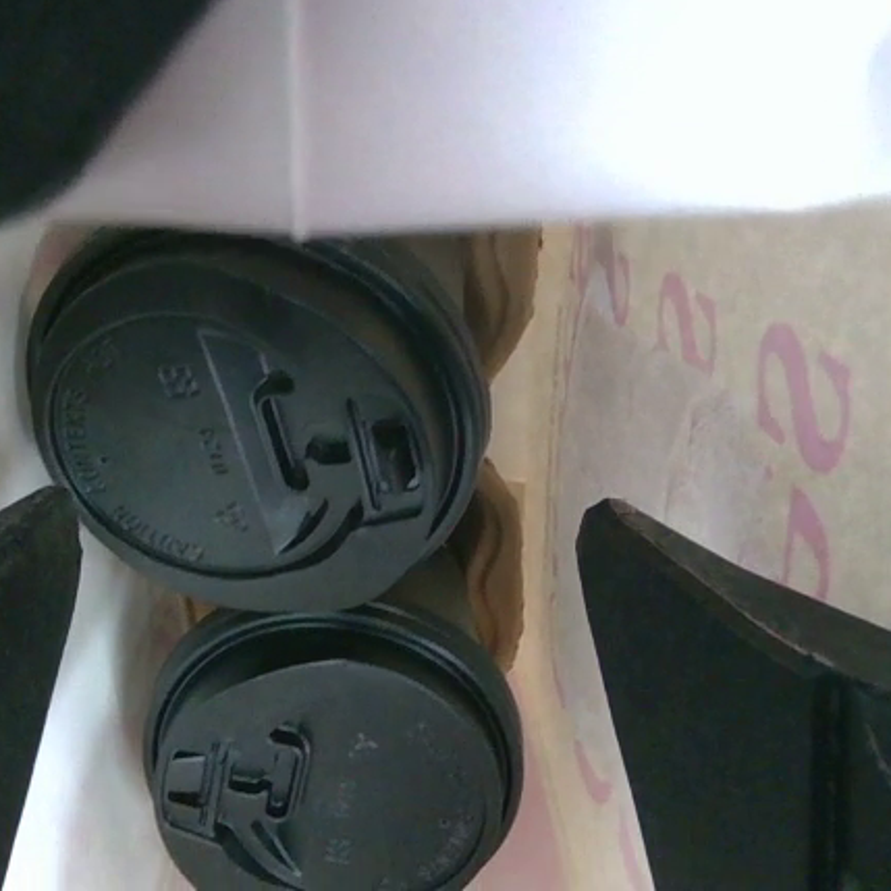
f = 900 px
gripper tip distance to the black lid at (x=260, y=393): 2.3 centimetres
